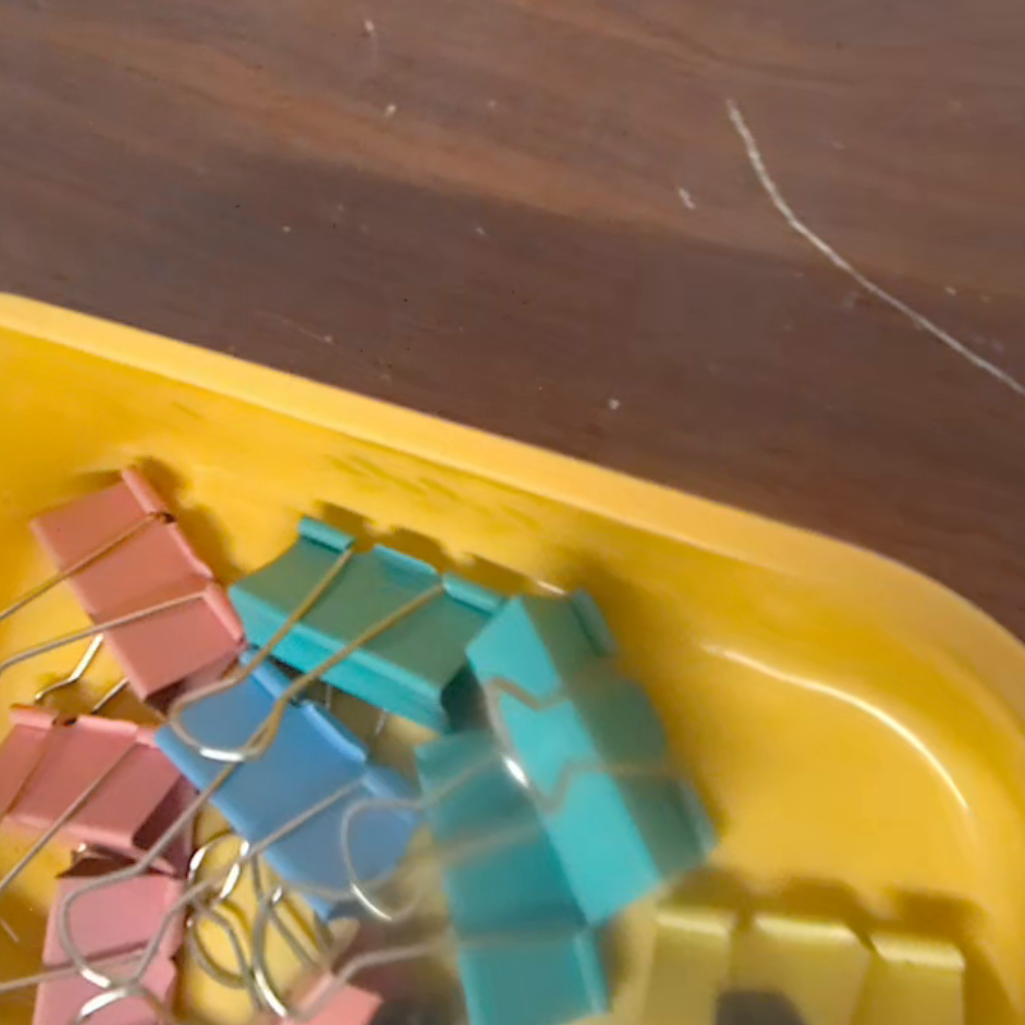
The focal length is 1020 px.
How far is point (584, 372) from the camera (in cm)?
21.8
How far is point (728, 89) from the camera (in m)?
0.219
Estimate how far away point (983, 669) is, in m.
0.121
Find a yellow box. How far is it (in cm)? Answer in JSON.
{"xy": [890, 748], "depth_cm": 18.1}
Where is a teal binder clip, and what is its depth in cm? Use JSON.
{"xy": [352, 608], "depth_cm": 21.0}
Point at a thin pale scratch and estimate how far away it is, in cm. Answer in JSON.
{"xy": [809, 233], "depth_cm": 20.7}
